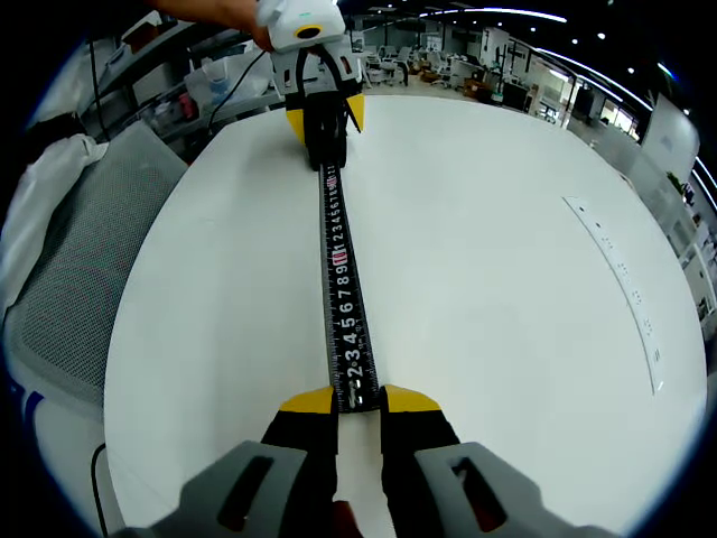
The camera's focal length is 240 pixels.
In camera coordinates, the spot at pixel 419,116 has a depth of 362 millimeters.
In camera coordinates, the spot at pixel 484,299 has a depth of 155 millimeters.
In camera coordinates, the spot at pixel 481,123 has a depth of 363 millimeters.
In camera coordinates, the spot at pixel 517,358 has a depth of 129 millimeters.
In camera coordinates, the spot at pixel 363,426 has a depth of 113 millimeters.
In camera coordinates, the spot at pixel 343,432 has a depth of 111 millimeters.
